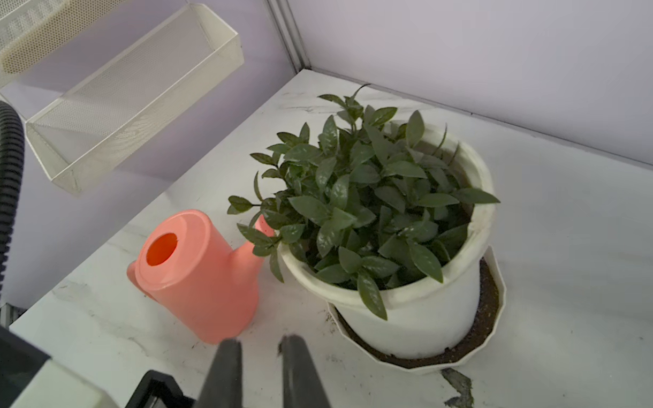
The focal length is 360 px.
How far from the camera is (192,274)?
348mm

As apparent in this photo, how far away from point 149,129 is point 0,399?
460 millimetres

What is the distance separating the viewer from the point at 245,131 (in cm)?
67.7

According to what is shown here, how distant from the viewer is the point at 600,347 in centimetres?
33.9

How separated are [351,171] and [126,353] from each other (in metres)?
0.40

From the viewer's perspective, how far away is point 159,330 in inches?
18.23

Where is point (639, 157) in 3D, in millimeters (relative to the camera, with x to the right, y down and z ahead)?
(309, -49, 430)

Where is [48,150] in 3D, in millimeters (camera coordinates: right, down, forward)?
(-423, -74, 477)

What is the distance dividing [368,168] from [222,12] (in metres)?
0.53

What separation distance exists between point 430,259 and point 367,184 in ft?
0.21

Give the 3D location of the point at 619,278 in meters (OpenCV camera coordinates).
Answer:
(0.236, 0.053, 0.363)

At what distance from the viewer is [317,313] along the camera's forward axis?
1.366ft

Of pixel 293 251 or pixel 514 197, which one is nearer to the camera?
pixel 293 251

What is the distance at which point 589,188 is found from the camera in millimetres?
416

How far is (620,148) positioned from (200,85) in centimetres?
50.8

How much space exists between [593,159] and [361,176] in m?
0.31

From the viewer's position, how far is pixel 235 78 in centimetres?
69.4

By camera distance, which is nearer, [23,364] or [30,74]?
[23,364]

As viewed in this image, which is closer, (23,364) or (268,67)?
(23,364)

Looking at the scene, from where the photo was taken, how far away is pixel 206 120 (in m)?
0.69

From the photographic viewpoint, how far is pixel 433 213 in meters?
0.27

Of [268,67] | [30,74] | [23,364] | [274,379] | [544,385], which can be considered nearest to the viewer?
[23,364]

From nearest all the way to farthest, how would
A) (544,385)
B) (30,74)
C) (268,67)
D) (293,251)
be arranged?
(293,251), (544,385), (30,74), (268,67)
